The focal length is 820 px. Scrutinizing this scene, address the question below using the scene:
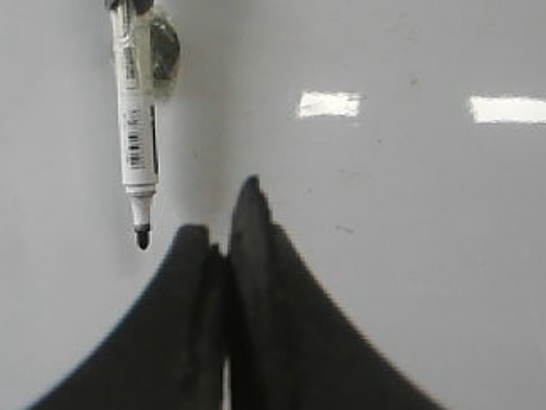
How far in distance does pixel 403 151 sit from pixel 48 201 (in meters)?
0.154

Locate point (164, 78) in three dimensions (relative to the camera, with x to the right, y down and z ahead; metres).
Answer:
(-0.046, -0.053, 0.346)

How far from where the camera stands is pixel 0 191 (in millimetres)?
355

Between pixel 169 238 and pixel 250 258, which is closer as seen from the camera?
pixel 250 258

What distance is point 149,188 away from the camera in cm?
33.4

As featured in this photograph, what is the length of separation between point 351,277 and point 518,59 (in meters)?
0.118

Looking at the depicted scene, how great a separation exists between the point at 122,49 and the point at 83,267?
0.312 ft

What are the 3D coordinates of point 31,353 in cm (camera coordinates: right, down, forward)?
(-10.2, 6.2, 35.6)

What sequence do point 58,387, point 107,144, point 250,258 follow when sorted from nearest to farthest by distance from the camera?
point 58,387 → point 250,258 → point 107,144

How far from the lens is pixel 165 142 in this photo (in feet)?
1.169

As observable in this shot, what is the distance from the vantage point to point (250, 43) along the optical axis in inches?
14.04

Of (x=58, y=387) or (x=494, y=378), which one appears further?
(x=494, y=378)

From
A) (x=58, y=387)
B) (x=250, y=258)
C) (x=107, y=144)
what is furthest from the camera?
(x=107, y=144)

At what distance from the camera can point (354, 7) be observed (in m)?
0.357

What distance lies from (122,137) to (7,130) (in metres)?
0.059

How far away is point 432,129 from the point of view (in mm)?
357

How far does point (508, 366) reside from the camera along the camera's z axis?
0.358 meters

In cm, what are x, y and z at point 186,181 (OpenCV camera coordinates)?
(-3.7, -1.0, 35.7)

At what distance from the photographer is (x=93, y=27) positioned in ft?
1.163

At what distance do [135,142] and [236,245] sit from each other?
0.729 feet

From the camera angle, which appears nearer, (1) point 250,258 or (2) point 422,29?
(1) point 250,258

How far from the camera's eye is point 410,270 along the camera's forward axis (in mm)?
358

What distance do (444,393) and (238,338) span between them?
0.267m
